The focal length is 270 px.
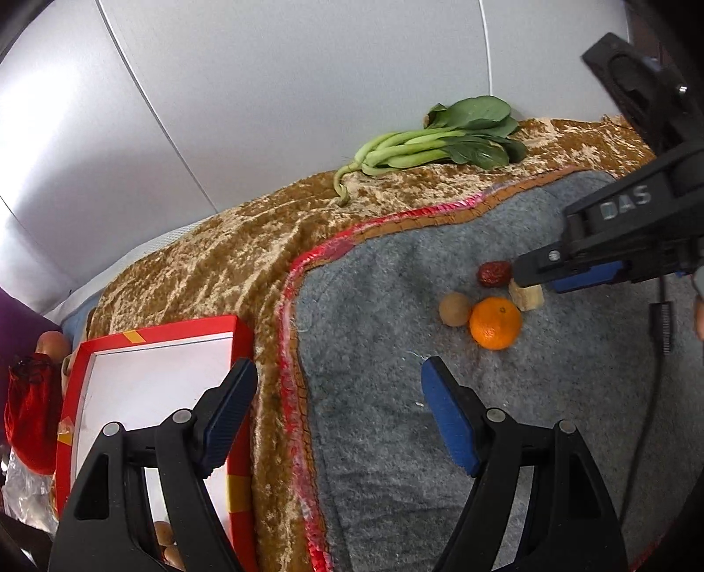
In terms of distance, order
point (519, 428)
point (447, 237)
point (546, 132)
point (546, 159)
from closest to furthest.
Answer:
point (519, 428) < point (447, 237) < point (546, 159) < point (546, 132)

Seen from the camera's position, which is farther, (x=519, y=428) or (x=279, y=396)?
(x=279, y=396)

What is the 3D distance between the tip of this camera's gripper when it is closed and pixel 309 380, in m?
0.049

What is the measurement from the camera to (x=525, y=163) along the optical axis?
0.235 metres

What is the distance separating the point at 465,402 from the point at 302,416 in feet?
0.367

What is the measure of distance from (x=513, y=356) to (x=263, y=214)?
0.265 meters

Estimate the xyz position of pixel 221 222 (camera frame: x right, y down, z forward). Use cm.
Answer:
(-14.5, -8.1, 30.7)

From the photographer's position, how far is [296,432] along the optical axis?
0.491ft

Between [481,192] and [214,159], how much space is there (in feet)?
0.968

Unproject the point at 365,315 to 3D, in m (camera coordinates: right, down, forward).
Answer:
(0.019, 0.019, 0.185)

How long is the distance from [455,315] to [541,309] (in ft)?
0.241

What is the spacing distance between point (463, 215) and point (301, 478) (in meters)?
0.232

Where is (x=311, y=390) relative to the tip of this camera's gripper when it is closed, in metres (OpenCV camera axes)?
(-0.017, 0.031, 0.035)

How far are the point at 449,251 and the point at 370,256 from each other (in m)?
0.060

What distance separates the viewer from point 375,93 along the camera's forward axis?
24.1 cm

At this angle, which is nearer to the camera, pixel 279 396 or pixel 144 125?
pixel 279 396

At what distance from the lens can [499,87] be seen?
0.746 ft

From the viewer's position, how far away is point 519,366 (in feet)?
0.467

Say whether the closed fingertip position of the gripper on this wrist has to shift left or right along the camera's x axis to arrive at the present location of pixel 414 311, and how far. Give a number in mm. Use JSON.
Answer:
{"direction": "right", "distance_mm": 52}

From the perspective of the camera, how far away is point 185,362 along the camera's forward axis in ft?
0.671

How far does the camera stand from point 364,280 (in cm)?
19.4

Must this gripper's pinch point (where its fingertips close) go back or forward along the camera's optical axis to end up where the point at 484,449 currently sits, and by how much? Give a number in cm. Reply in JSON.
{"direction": "back", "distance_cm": 7.3}

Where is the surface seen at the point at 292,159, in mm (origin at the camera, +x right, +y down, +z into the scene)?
(-55, -153, 294)

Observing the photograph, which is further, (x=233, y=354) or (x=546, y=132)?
(x=546, y=132)

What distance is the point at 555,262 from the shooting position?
10.2 cm

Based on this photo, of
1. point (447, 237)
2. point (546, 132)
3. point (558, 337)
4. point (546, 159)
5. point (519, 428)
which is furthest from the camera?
point (546, 132)

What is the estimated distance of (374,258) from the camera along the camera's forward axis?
19.9 cm
